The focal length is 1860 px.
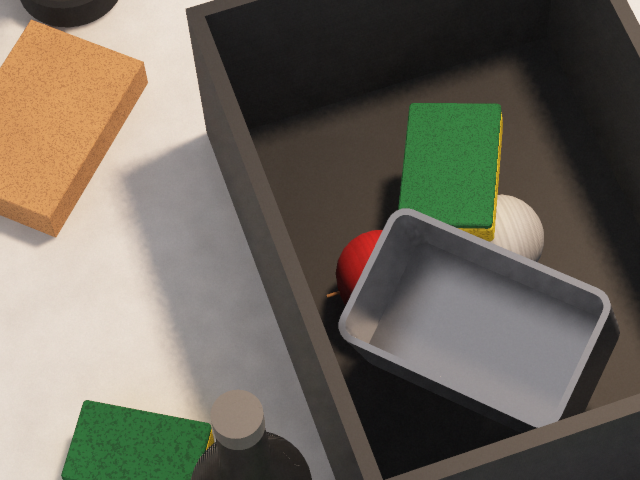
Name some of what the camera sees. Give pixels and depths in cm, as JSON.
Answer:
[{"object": "bin", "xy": [479, 323], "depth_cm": 132.3}]

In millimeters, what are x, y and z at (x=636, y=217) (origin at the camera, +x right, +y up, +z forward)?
(244, 17, 1436)

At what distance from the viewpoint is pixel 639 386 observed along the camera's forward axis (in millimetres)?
1372

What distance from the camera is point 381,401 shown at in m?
1.374

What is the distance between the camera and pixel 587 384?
125.9 centimetres

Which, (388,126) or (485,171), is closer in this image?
(485,171)

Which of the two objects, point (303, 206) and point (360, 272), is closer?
point (360, 272)

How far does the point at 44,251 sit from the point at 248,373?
0.193 m

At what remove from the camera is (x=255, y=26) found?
4.504 ft

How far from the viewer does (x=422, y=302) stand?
1337 millimetres

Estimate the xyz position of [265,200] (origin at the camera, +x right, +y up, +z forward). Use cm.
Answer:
(-3.7, 2.7, 126.6)

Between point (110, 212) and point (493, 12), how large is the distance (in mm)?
340

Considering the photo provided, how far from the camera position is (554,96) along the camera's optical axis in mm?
1495

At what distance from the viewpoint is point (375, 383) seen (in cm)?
138.1

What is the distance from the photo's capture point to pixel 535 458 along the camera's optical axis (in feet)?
3.915

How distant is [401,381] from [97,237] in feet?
0.876

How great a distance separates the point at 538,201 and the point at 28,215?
1.298ft
